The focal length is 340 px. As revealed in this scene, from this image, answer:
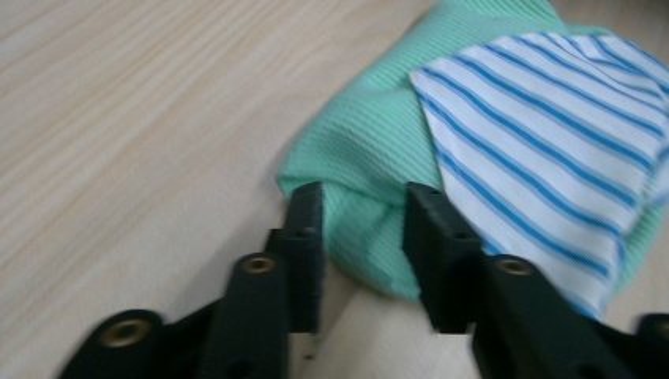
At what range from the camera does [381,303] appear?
12.6cm

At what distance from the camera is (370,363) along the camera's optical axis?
0.388 feet

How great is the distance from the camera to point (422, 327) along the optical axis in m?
0.125

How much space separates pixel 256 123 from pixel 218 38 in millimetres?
50

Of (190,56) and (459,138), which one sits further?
(190,56)

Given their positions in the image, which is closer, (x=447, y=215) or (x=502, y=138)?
(x=447, y=215)

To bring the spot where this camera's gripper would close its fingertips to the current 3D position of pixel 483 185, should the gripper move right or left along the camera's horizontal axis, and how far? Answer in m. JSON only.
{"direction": "right", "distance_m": 0.040}

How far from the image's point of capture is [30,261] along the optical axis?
117mm

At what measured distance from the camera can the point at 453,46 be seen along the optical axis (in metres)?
0.141

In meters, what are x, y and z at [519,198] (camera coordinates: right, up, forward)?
(0.061, -0.003, 0.113)

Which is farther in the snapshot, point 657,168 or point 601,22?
point 601,22

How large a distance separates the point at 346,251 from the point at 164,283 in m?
0.065

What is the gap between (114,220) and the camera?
125 millimetres

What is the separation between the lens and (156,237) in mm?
125

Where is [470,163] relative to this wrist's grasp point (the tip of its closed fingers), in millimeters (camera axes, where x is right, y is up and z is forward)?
(37, 16, 3)

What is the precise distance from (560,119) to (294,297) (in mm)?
115

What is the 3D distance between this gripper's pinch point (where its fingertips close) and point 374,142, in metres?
0.024

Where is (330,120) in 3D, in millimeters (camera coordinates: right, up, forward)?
(-1, 24, 122)

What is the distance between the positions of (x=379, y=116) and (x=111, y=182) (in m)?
0.104

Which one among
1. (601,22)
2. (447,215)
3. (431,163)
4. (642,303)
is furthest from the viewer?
(601,22)

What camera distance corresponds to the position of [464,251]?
0.236ft

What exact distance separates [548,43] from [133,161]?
177 millimetres

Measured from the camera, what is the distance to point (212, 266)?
0.405 ft

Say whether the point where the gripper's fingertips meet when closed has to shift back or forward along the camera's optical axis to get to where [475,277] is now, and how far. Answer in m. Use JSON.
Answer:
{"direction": "back", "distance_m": 0.042}

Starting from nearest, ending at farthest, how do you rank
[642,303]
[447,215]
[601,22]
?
1. [447,215]
2. [642,303]
3. [601,22]

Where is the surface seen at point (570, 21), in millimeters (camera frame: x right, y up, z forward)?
(134, 96, 194)
